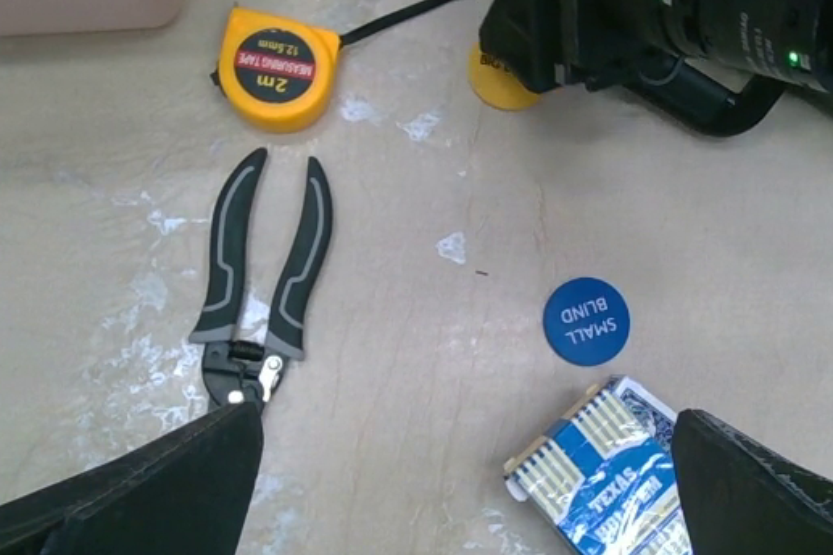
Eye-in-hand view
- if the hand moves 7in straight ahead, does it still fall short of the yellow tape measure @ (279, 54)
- yep
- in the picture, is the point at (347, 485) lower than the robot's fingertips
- Yep.
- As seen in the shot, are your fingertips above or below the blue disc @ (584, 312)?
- The fingertips appear below the blue disc @ (584, 312) in the shot.
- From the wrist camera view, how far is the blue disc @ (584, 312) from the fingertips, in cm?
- I'd put it at 24.4cm.
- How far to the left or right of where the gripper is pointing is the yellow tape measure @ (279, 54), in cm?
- Approximately 10.6cm to the left.
